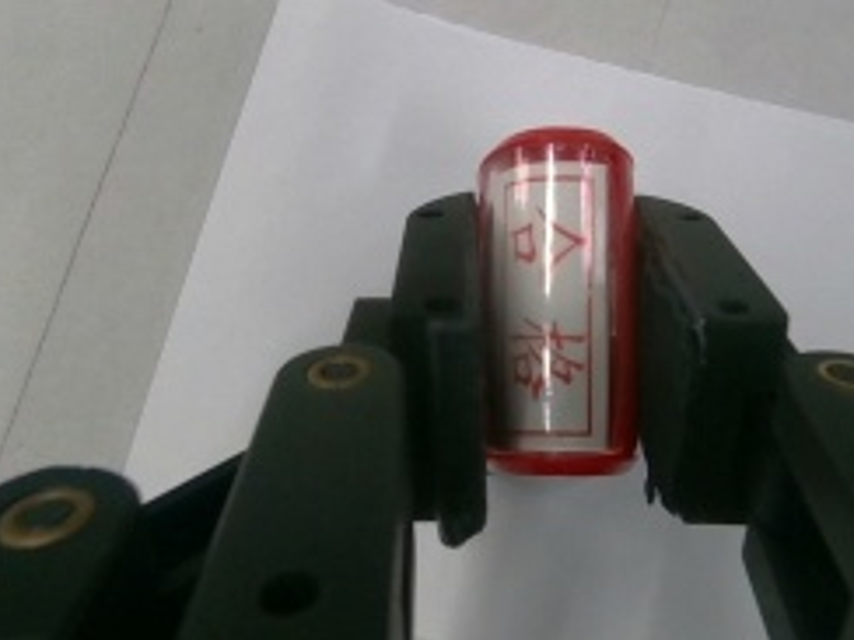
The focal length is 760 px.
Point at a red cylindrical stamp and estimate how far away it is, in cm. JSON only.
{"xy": [558, 169], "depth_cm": 10.4}
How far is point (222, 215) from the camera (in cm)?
13.8
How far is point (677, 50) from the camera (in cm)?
14.0
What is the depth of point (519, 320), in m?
0.103
